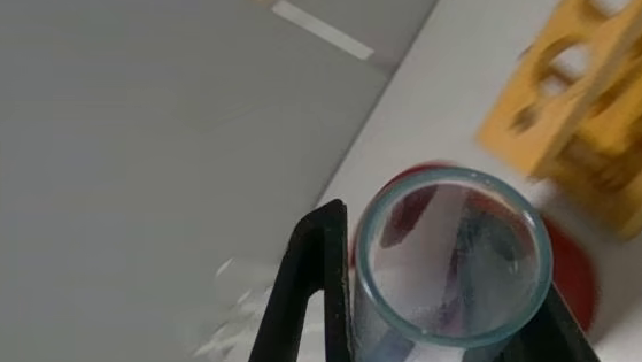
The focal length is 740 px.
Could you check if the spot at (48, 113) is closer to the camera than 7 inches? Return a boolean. false
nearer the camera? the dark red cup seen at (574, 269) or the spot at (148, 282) the dark red cup seen at (574, 269)
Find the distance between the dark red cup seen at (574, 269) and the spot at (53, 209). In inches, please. roughly 12.0 inches
